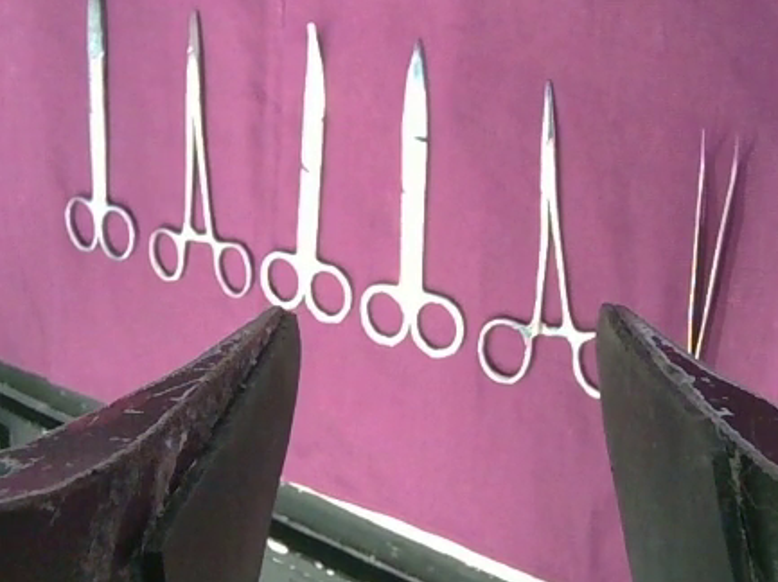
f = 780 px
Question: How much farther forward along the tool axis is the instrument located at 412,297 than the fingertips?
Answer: 4.5 in in the pointing direction.

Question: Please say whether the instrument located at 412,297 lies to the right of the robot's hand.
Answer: nope

